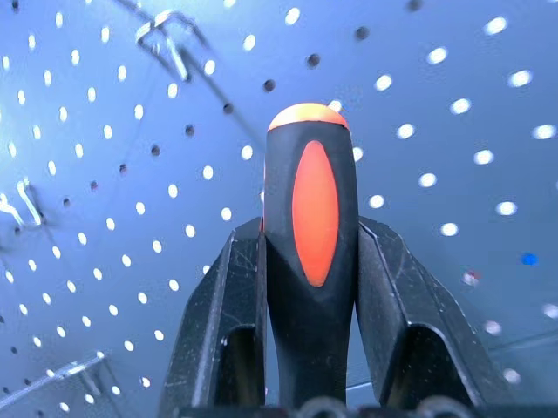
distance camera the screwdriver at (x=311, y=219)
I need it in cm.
8.1 cm.
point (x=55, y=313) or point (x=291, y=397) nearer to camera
Point (x=291, y=397).
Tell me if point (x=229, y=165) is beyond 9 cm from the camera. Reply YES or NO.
YES.
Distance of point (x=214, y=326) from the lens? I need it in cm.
6.1 cm.
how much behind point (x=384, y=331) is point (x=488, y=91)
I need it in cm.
7.2 cm.
